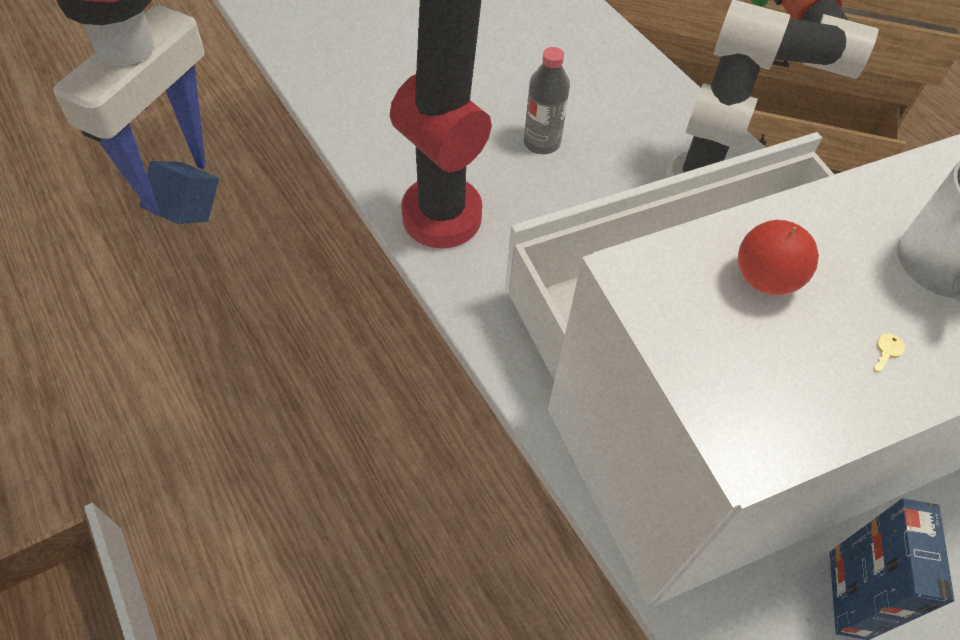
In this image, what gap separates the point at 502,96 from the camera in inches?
51.65

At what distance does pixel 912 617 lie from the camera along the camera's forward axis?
0.770 m

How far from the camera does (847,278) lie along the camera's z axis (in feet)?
2.396

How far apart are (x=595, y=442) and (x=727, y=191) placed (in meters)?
0.424

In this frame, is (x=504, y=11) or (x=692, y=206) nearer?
(x=692, y=206)

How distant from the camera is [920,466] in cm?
81.4

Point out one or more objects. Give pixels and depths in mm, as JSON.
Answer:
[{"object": "bottle", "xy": [547, 104], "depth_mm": 1157}, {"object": "box", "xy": [891, 571], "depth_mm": 762}]

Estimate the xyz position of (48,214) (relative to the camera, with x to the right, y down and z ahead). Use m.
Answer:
(-1.151, -0.281, 2.103)

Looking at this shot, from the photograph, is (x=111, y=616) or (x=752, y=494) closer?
(x=752, y=494)

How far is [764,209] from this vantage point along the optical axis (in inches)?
30.44

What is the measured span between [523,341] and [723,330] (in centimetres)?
39.2

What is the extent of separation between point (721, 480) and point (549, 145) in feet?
2.402

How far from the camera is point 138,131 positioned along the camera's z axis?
7.479 ft

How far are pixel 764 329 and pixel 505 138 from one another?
670 mm

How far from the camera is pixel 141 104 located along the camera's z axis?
0.655 m

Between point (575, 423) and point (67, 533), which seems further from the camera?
point (67, 533)

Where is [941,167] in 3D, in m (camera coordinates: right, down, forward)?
(0.475, -0.157, 0.812)

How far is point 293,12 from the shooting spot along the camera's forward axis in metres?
1.415
